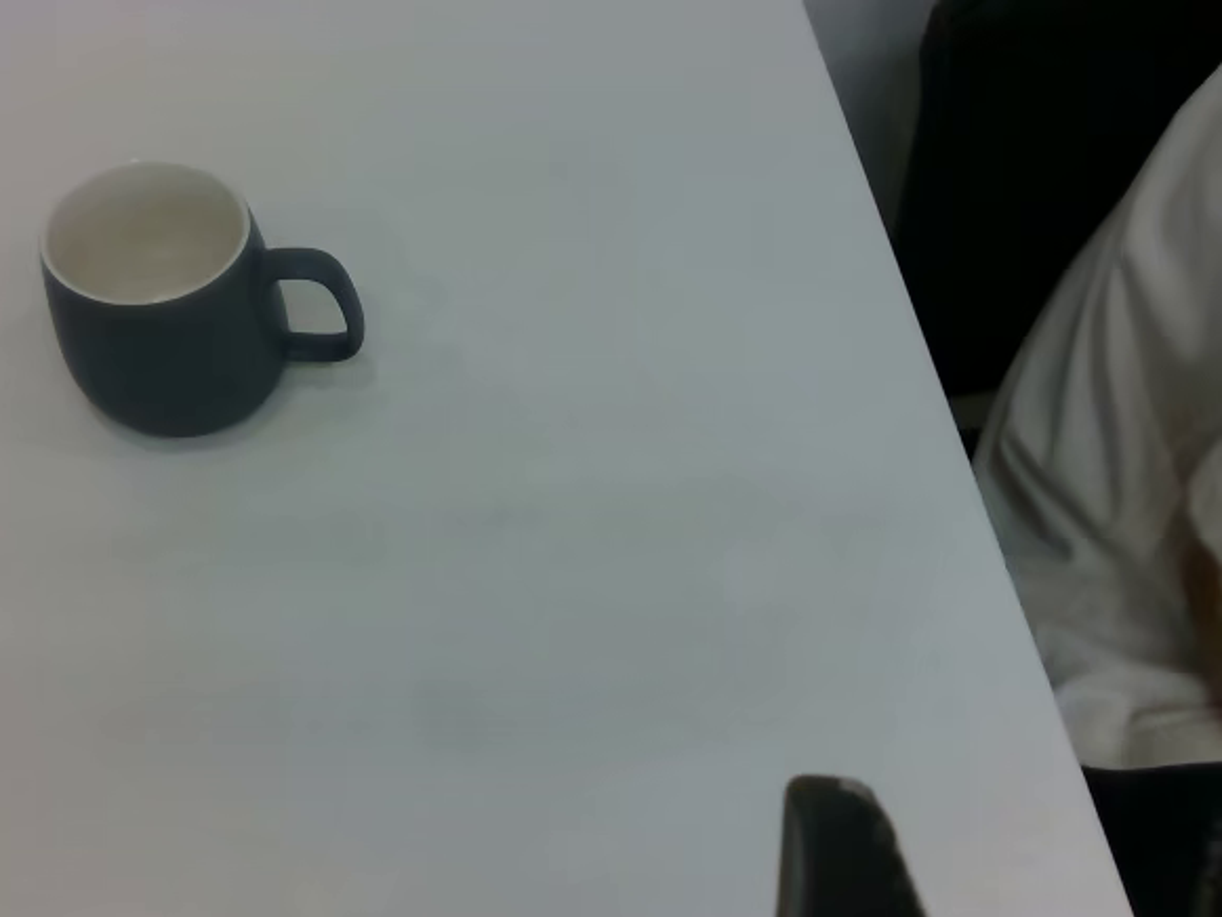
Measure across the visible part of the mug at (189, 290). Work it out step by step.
Physical size: about 11.5 cm
Edge pixels: (119, 167), (256, 406)
Size in the image = sqrt((256 - 119)^2 + (406 - 167)^2) = 275 px
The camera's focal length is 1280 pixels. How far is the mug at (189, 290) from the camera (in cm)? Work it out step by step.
Depth = focal length * physical size / size in the image = 1280 * 11.5 / 275 = 53.5 cm
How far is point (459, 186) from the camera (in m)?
0.661
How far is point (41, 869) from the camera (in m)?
0.466
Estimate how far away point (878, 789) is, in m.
0.500
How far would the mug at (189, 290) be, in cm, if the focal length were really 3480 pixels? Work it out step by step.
Depth = focal length * physical size / size in the image = 3480 * 11.5 / 275 = 145.5 cm
